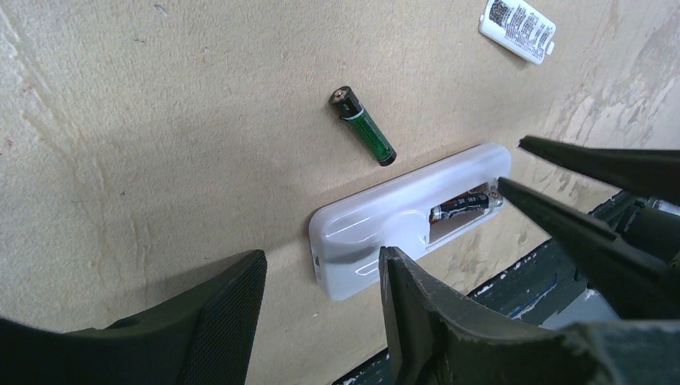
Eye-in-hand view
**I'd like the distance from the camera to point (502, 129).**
around 22cm

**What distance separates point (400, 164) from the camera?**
around 18cm

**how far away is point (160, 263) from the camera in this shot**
around 13cm

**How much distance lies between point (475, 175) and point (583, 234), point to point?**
around 6cm

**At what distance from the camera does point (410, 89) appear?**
around 16cm

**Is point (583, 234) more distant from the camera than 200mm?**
no

